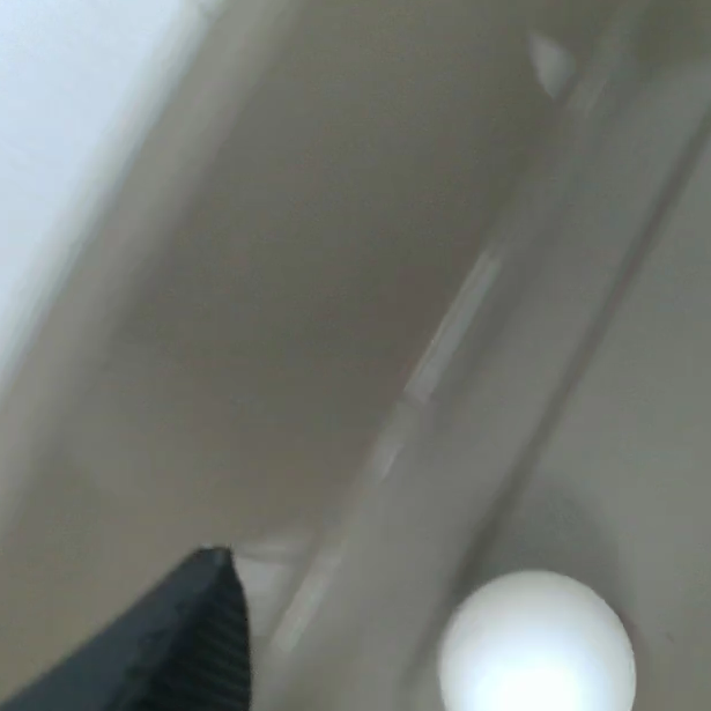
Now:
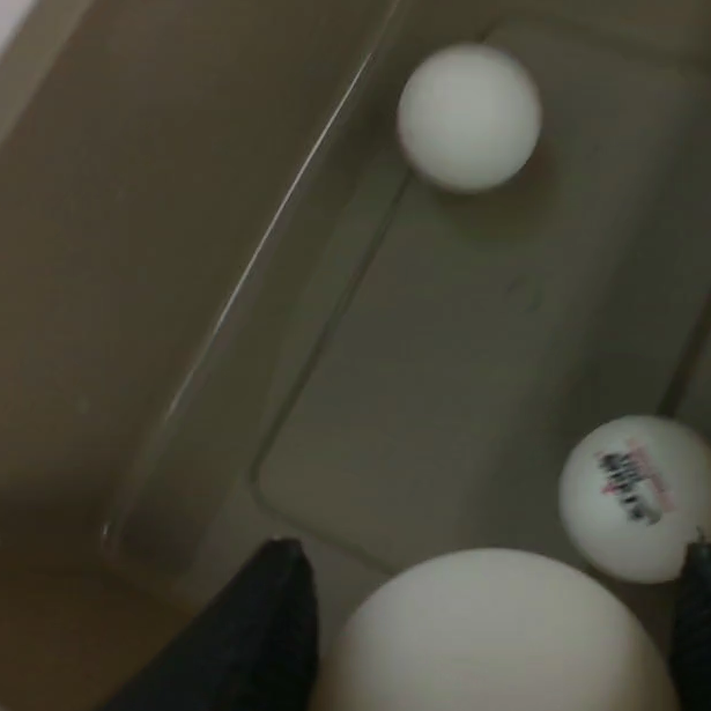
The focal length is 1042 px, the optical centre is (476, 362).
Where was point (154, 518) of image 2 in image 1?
hidden
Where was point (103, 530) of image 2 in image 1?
hidden
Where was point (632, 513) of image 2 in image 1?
out of view
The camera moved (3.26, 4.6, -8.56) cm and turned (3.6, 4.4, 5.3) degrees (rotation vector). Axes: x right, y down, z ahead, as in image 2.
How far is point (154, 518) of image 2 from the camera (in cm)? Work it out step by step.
In image 1: hidden, so can't triangulate
Depth by eye: about 32.4 cm
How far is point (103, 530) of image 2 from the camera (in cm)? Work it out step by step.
In image 1: hidden, so can't triangulate
Depth by eye: about 31.1 cm
